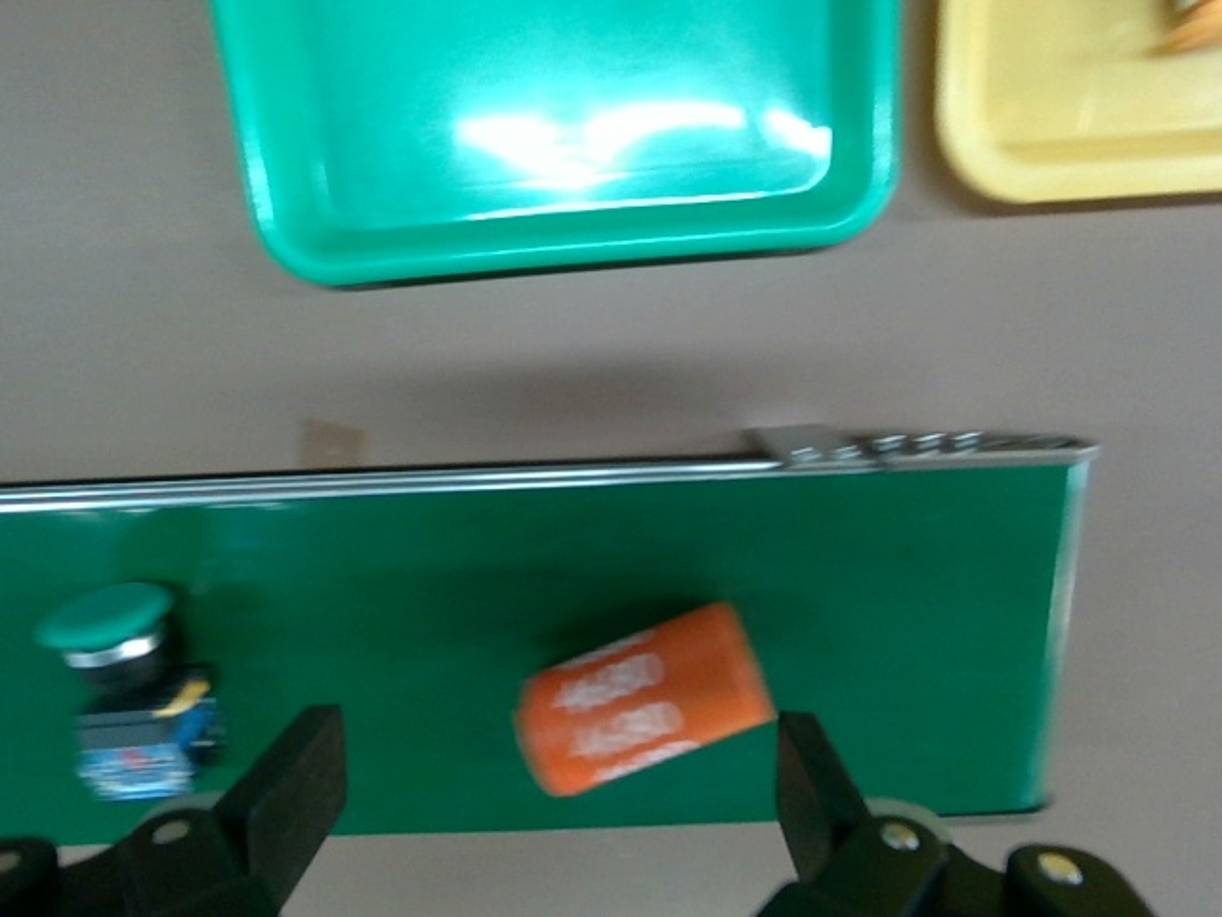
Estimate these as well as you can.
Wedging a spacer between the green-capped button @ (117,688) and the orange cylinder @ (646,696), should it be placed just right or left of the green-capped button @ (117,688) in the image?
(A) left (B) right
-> (B) right
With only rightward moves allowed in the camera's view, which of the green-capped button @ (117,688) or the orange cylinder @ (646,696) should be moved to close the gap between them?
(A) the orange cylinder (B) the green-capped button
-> (B) the green-capped button
